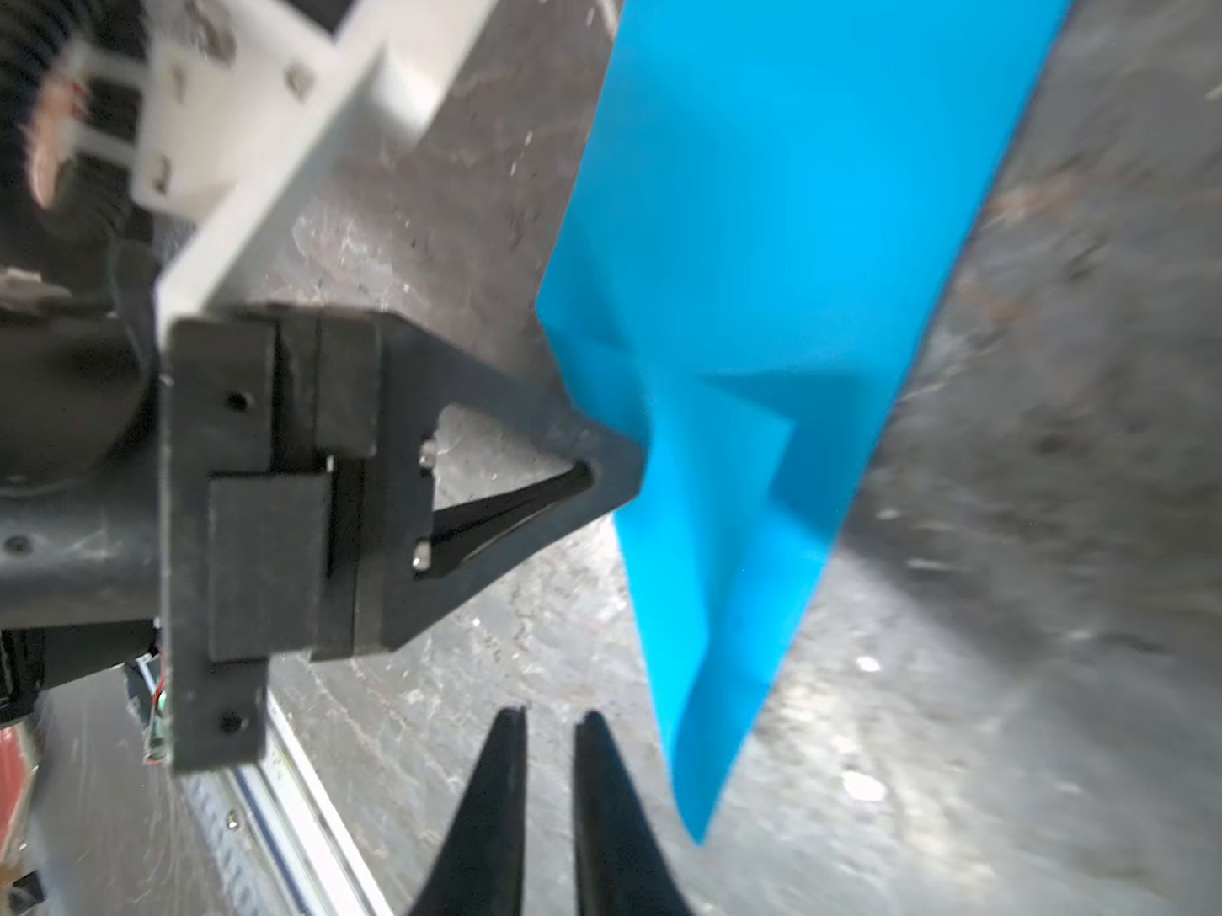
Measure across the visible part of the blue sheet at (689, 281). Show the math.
Actual span ~ 9.8 cm
Opposite edges: (562, 226), (906, 376)
Apparent span = sqrt((906 - 562)**2 + (376 - 226)**2) = 375 px
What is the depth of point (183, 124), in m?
0.104
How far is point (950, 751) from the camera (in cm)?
12.1
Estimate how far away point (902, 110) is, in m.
0.120
